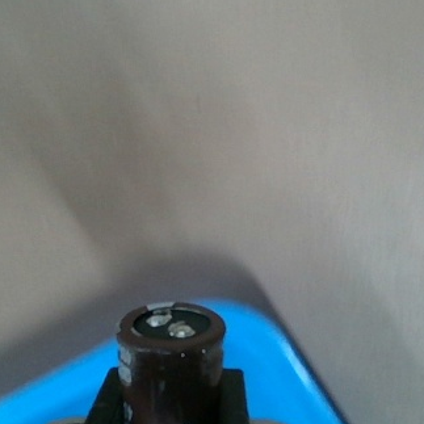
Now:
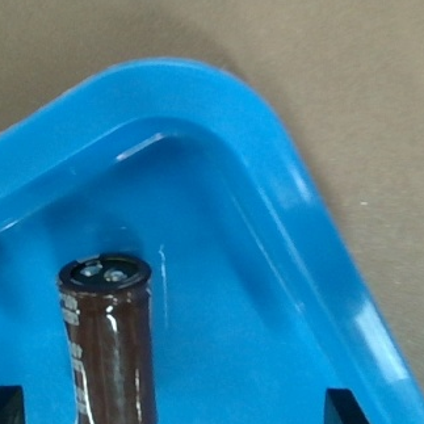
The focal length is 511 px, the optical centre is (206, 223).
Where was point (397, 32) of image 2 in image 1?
[356, 258]
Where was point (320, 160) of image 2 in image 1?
[310, 332]
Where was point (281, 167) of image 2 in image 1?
[283, 362]
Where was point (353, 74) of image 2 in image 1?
[329, 282]
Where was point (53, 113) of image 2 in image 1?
hidden
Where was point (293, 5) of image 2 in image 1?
[288, 244]
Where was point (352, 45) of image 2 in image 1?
[328, 265]
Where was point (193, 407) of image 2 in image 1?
out of view
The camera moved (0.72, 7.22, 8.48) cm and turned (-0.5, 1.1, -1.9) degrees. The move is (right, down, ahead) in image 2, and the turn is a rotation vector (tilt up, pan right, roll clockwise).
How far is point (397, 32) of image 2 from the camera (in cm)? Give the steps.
In image 1: (356, 258)
Lens distortion: small
With the camera's turn undone = (356, 258) rotated by (0.5, -1.1, 1.9) degrees = (344, 258)
Shift in y = 258 - 32 = 226 px
Pixels from centre = 258 - 223 = 35 px
Depth = (focal length · move down - pixels from centre · move ahead) / shift = (511 · 7.22 - 35 · 8.48) / 226 = (3689.42 - 296.8) / 226 = 3392.62 / 226 = 15.0 cm
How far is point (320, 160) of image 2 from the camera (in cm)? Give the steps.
In image 1: (310, 332)
Lens distortion: small
With the camera's turn undone = (310, 332) rotated by (0.5, -1.1, 1.9) degrees = (296, 330)
Shift in y = 330 - 160 = 170 px
Pixels from centre = 330 - 223 = 107 px
Depth = (focal length · move down - pixels from centre · move ahead) / shift = (511 · 7.22 - 107 · 8.48) / 170 = (3689.42 - 907.36) / 170 = 2782.06 / 170 = 16.4 cm
